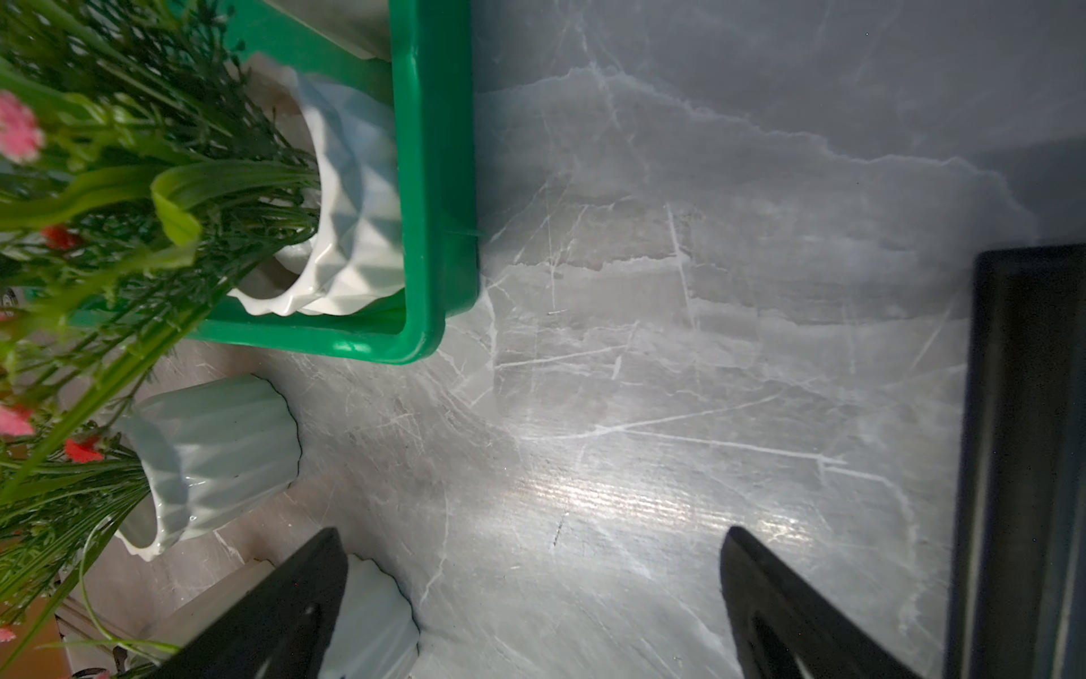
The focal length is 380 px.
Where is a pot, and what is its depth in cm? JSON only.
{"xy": [212, 437], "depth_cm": 23.6}
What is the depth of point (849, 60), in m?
0.132
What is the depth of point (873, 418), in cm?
14.5
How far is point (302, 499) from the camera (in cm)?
29.3
